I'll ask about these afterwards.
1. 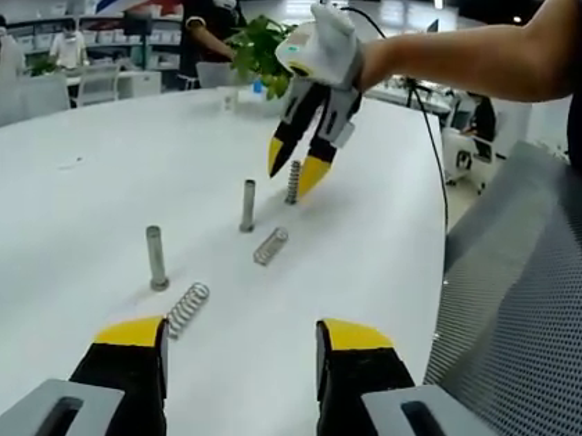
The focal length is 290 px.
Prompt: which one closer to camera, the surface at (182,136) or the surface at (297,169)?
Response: The surface at (297,169)

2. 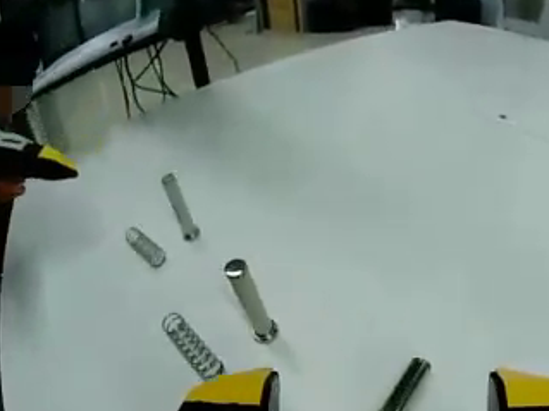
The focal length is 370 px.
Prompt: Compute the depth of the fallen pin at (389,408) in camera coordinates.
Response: 0.145 metres

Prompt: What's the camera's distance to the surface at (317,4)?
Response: 4.282 metres

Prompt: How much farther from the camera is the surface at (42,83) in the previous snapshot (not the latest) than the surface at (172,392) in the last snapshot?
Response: 0.547 metres

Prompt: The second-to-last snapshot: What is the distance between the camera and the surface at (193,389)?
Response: 0.157 metres

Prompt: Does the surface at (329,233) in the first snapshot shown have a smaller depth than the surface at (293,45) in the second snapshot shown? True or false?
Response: True

